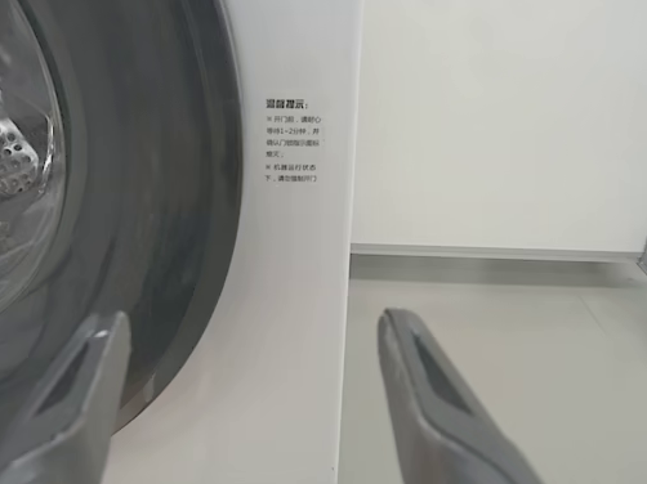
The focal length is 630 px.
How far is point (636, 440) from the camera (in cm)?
78.5
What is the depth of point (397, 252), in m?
1.091
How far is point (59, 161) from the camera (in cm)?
36.8
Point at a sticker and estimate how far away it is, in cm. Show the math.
Pixel: (290, 119)
Edge pixels: (293, 98), (293, 184)
Apparent size = 184 − 98 = 86 px
Actual size ≈ 4.7 cm
Depth = focal length × actual size ÷ apparent size = 630 × 4.7 ÷ 86 = 34.4 cm
